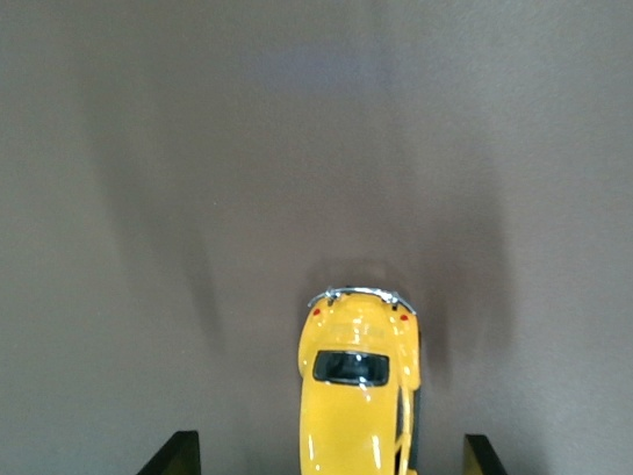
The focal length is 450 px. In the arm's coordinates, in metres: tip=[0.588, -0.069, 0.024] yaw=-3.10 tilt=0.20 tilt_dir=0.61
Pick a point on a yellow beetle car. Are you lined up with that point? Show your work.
Yellow beetle car: at (359, 419)
Spot straight below the gripper: (335, 444)
Error right in the picture ~ 0.010 m
Error up in the picture ~ 0.015 m
Picture right, in the arm's axes = (cos(yaw), sin(yaw)) = (cos(-3.10), sin(-3.10)) = (-0.999, -0.042)
Picture up, in the arm's axes = (-sin(yaw), cos(yaw)) = (0.042, -0.999)
Move = error right * picture right + error up * picture up = 0.010 * (-0.999, -0.042) + 0.015 * (0.042, -0.999) = (-0.009, -0.015) m
Target = tip + move = (0.588, -0.069) + (-0.009, -0.015) = (0.579, -0.084) m
Length of the move = sqrt((-0.009)**2 + (-0.015)**2) = 0.017 m
Lined up (within 0.02 m)? 0.017 < 0.02, so yes
